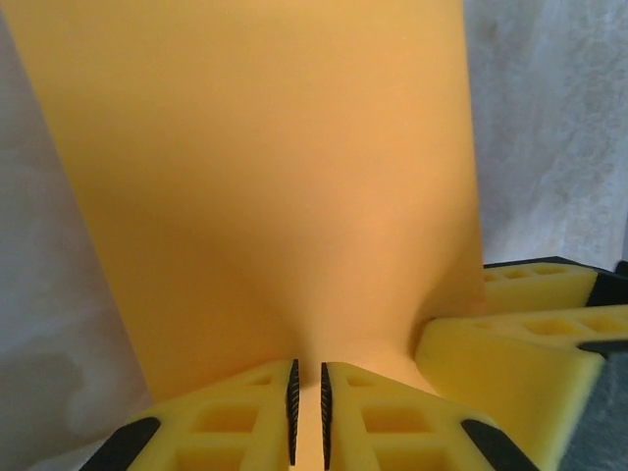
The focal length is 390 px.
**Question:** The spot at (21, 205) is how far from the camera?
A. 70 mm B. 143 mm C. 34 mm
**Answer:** A. 70 mm

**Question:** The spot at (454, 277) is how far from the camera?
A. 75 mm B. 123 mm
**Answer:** B. 123 mm

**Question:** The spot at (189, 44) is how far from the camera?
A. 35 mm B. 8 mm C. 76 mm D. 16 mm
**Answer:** C. 76 mm

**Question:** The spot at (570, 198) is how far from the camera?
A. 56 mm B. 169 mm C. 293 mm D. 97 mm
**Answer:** C. 293 mm

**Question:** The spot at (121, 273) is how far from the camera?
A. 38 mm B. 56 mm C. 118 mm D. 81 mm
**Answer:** D. 81 mm

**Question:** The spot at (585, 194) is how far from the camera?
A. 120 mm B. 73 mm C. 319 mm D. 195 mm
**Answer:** C. 319 mm

